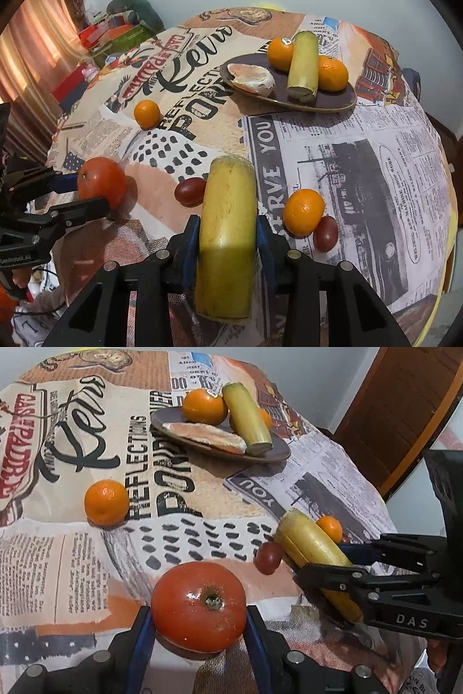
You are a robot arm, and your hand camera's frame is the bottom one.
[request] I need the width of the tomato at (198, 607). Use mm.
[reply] Roughly 45 mm.
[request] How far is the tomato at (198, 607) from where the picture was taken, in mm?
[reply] Somewhere near 99 mm.
